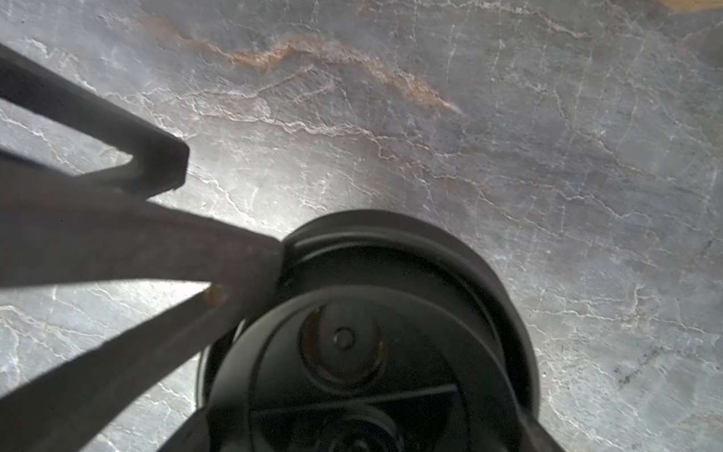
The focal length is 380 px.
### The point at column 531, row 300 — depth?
The depth is 207 mm.

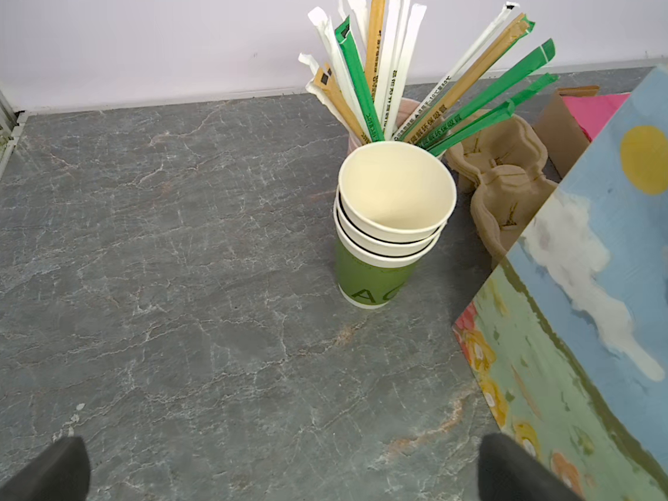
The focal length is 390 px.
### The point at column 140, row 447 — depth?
The depth is 327 mm.

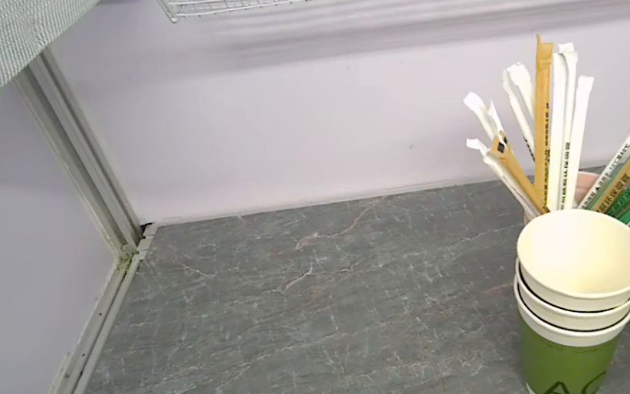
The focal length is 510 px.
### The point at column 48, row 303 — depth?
The depth is 624 mm.

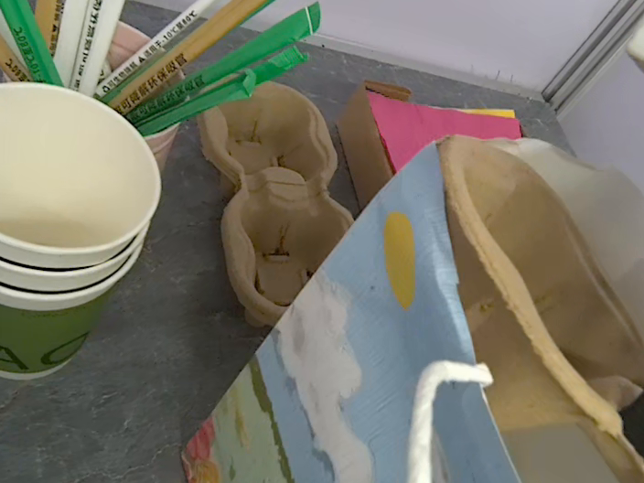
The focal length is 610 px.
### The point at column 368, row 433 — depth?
The depth is 202 mm.

